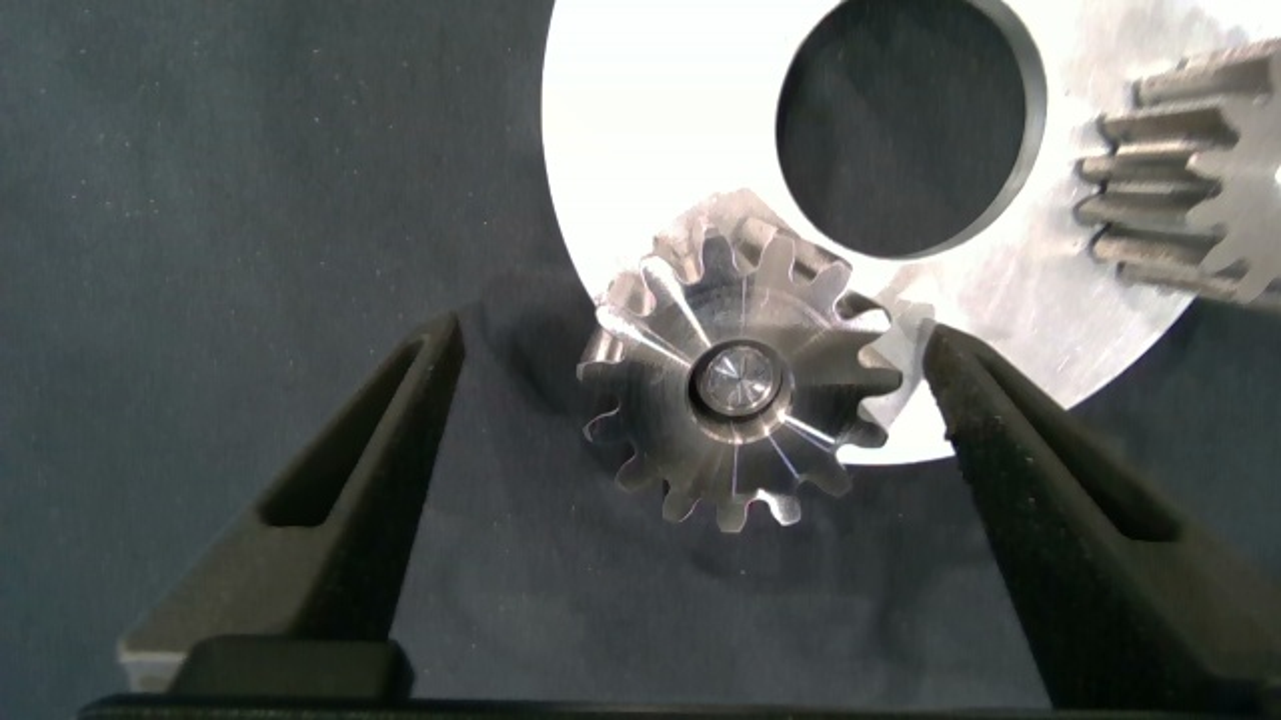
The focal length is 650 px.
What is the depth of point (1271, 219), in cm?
9.9
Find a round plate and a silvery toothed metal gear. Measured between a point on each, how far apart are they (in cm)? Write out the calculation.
Round plate: at (665, 71), depth ≈ 12.0 cm
Silvery toothed metal gear: at (735, 331), depth ≈ 10.1 cm
Offset across the image ≈ 5.0 cm
Depth offset = 12.0 − 10.1 = 1.9 cm
Total distance = √(offset across the image² + depth offset²) = √(5.0² + 1.9²) = 5.3 cm
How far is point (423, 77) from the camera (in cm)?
12.6
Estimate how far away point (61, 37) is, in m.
0.12
